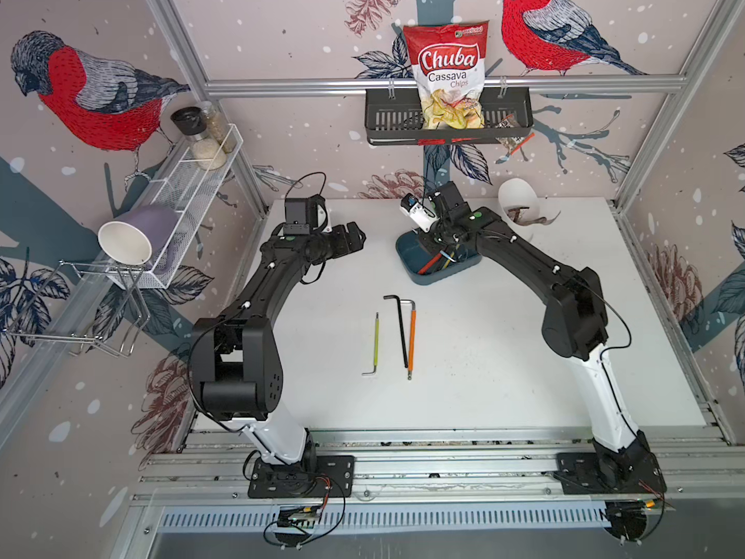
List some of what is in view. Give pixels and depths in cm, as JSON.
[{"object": "green hex key", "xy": [377, 323], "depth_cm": 96.6}]
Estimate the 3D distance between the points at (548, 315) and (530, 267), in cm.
8.6
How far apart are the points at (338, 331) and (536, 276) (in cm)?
55.7
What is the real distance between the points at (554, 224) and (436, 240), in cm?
35.4
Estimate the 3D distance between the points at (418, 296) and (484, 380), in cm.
27.0
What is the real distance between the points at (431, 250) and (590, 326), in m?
0.383
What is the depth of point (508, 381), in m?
0.873
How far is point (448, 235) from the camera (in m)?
0.741
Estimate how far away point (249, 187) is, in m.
1.183
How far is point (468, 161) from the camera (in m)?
1.186
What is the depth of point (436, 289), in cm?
103.5
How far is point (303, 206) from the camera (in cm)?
71.7
